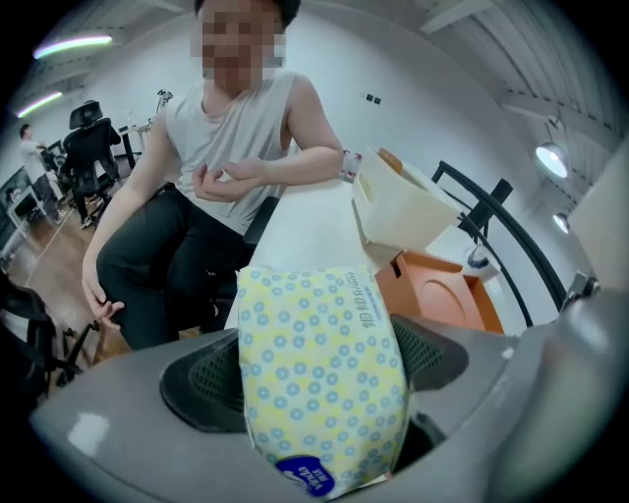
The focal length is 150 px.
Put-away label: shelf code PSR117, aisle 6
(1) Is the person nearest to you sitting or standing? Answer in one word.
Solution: Sitting
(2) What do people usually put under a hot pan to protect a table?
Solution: A trivet or heat mat
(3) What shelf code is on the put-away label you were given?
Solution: PSR117
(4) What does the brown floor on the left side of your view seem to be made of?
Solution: Wood or wood-look boards
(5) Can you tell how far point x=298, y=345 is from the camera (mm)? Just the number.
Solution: 60
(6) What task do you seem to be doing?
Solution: I seem to be picking up or moving a pack of tissues.
